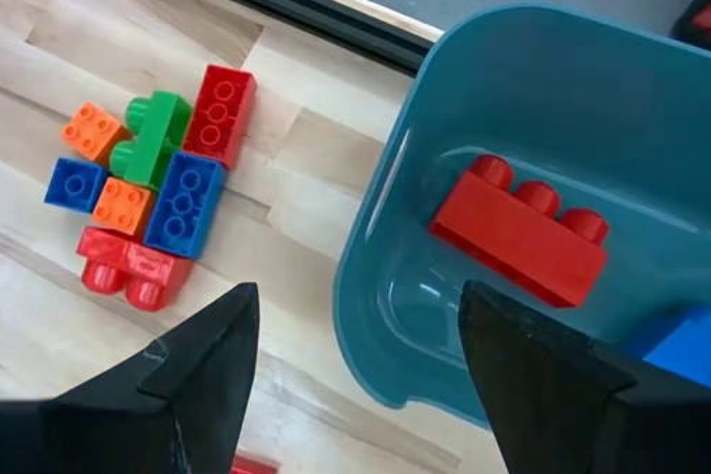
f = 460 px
1. Would the red block at 518,232 have to move rightward in the picture to reach its centre?
No.
2. Using clock directions with 12 straight ahead, is the red block at 518,232 nearer 9 o'clock or 3 o'clock for someone in front of the camera facing it?
9 o'clock.
3. Rotating the image by a full turn, which half holds the blue block at 692,351, left or right?
Right.
